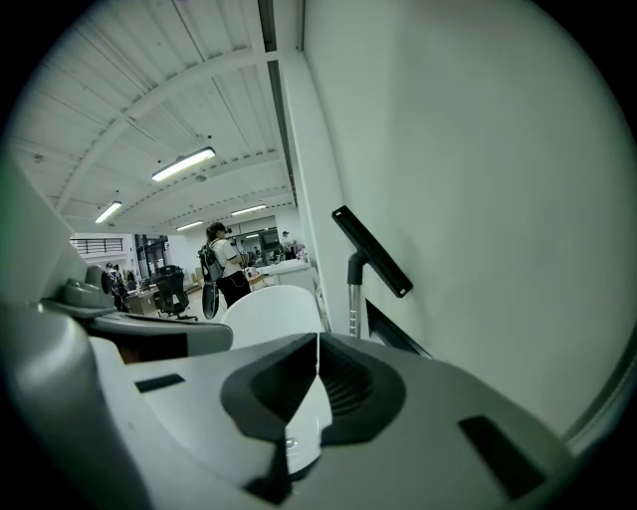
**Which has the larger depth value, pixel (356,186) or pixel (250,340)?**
pixel (250,340)

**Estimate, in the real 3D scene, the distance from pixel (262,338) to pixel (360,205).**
44.4 inches

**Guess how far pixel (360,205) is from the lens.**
20.7 inches

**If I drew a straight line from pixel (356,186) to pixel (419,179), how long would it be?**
12.1 inches

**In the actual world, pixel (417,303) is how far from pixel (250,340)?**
43.3 inches

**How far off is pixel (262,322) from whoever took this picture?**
43.6 inches

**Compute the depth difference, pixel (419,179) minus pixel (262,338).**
-31.1 inches

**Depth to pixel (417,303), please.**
12.0 inches

